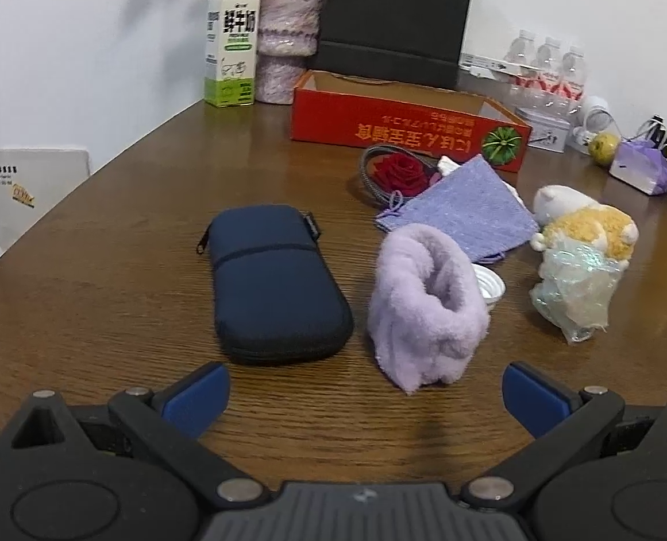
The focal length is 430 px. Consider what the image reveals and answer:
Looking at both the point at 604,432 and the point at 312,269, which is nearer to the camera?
the point at 604,432

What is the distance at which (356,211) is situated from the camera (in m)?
0.39

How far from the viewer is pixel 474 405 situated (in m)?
0.21

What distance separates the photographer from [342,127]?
537 mm

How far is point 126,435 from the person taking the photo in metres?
0.08

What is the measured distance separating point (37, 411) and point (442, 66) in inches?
30.56

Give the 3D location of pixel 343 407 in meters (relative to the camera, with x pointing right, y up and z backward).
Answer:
(0.004, -0.067, -0.201)

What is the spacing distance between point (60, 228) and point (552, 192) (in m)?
0.45

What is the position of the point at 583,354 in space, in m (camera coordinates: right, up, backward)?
(0.165, -0.057, -0.246)

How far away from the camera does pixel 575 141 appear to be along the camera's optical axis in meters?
0.81

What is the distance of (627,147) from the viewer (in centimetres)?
62.2

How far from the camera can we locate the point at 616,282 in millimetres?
236

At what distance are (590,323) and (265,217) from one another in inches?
9.07

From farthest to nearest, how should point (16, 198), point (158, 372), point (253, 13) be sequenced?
1. point (16, 198)
2. point (253, 13)
3. point (158, 372)

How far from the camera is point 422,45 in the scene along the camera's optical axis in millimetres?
675

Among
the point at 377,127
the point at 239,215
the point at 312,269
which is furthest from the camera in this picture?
the point at 377,127

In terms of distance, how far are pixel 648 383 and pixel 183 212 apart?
0.39 m

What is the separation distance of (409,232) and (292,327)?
8.7cm

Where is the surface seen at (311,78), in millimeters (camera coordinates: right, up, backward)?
(-41, 326, -679)

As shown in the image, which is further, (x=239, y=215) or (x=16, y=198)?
(x=16, y=198)

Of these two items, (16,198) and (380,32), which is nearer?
(380,32)

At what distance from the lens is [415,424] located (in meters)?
0.20

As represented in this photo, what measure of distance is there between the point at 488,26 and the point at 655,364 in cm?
76.3
